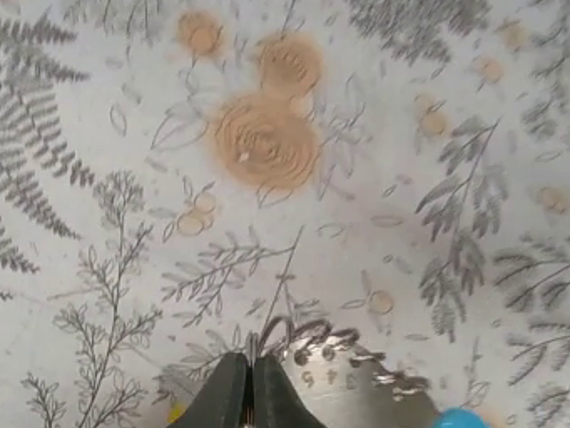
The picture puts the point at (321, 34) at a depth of 29 cm.
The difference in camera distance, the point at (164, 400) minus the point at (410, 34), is -10 cm.
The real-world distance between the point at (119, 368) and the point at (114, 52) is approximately 13 cm.
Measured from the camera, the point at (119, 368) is 21 cm away.
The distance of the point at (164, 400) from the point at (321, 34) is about 17 cm.
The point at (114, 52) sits 26 cm from the camera.
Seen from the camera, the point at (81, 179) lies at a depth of 23 cm.
